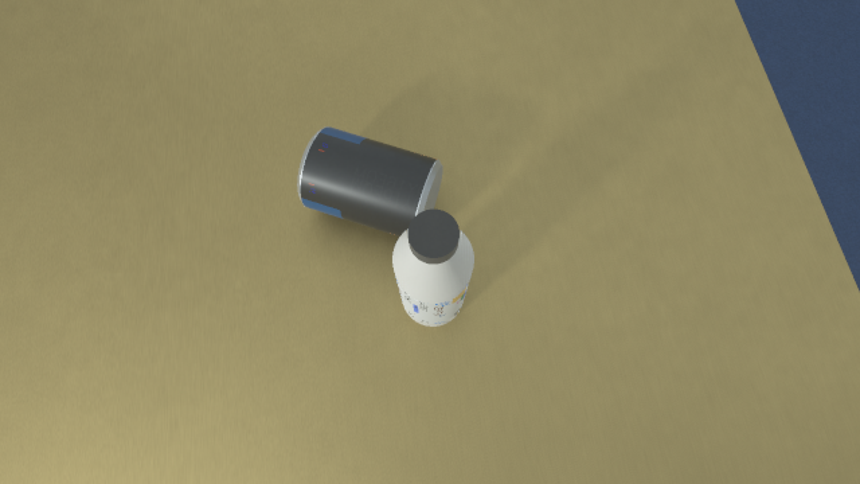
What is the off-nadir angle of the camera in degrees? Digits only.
18
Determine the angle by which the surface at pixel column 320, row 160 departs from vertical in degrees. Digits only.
77
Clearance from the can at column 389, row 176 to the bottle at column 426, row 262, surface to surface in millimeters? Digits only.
17
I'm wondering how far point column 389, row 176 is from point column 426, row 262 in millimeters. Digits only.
131
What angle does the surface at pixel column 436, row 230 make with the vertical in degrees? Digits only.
90
